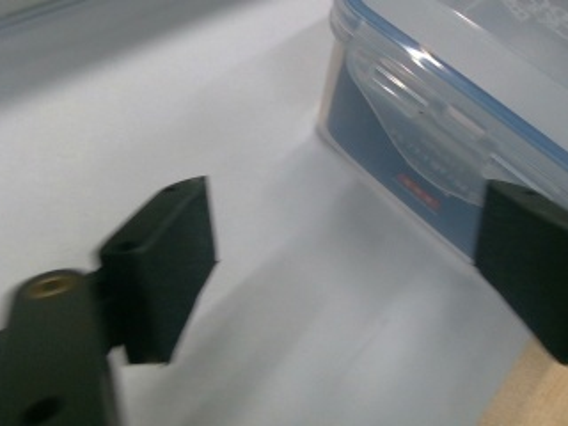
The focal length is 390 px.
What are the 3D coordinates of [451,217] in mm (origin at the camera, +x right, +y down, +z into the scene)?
(67, 2, 148)

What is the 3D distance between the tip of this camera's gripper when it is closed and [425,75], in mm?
52

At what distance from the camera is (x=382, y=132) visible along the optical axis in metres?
0.146

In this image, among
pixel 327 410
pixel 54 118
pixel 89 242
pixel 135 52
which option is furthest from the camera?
pixel 135 52

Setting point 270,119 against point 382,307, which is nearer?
point 382,307

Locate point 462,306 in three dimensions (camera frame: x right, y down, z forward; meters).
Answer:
(0.070, 0.037, 0.145)

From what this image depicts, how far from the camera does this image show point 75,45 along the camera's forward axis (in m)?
0.187

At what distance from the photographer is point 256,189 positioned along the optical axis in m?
0.161

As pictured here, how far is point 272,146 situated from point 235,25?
3.15 inches

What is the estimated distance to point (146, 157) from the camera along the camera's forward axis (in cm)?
16.3

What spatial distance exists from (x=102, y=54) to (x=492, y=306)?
204 mm

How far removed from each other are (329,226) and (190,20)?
133 millimetres

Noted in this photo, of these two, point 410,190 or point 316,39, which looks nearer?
point 410,190

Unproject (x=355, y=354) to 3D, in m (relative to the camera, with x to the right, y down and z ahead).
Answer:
(0.025, 0.049, 0.133)

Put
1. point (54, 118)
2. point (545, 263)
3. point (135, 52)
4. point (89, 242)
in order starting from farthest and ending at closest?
point (135, 52) → point (54, 118) → point (89, 242) → point (545, 263)

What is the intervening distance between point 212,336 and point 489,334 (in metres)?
0.102

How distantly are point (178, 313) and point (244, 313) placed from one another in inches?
2.09

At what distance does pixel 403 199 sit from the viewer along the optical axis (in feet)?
0.529

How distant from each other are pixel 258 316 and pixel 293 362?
0.020 metres

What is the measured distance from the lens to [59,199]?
151mm

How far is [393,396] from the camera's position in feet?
0.416

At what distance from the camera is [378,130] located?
148mm

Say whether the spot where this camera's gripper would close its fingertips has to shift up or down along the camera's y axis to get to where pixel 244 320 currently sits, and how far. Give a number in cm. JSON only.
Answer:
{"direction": "down", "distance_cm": 4.2}

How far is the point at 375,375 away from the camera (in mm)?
130

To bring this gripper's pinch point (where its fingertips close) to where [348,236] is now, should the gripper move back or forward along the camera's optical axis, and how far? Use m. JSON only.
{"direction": "forward", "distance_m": 0.047}

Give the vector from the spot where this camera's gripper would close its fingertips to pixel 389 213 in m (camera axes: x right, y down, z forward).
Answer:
(0.030, 0.005, 0.054)

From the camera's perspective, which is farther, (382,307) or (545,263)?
(382,307)
